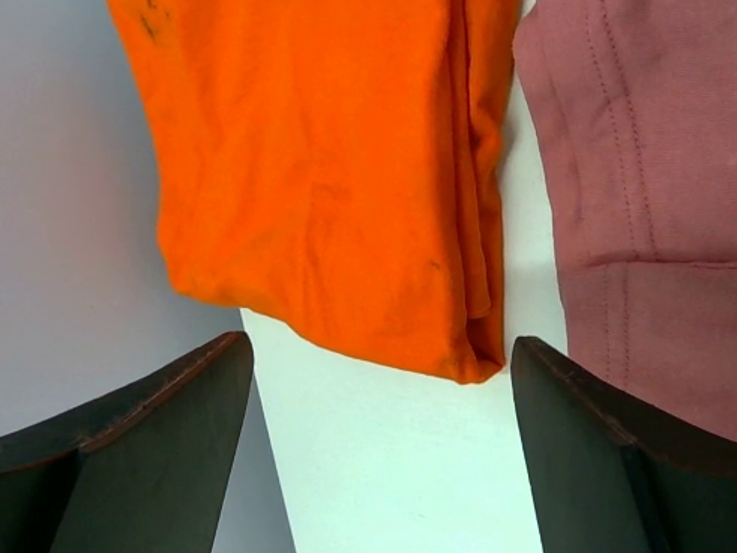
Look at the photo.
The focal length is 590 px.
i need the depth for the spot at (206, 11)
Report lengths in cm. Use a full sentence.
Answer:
The camera sees the spot at (206, 11) at a depth of 29.8 cm.
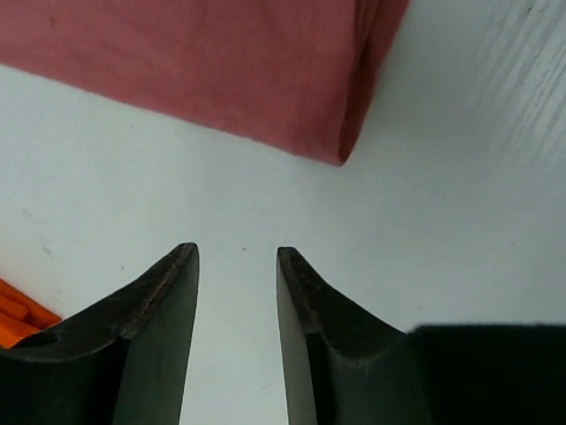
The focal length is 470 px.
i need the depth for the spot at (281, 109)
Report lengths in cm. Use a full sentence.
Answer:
The camera sees the spot at (281, 109) at a depth of 19.8 cm.
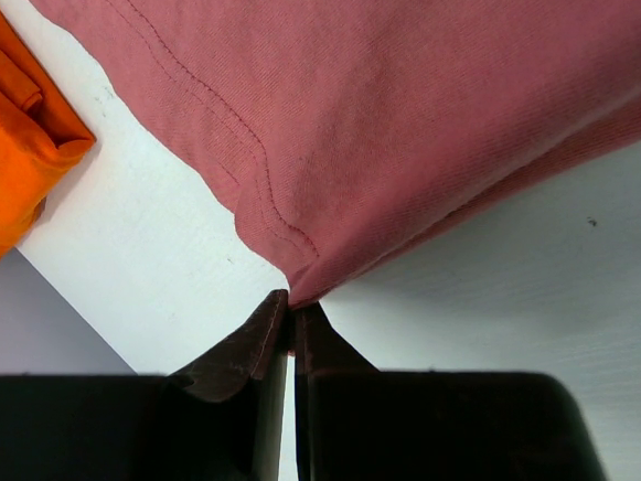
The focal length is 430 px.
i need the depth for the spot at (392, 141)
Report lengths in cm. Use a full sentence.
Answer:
The camera sees the spot at (392, 141) at a depth of 11.2 cm.
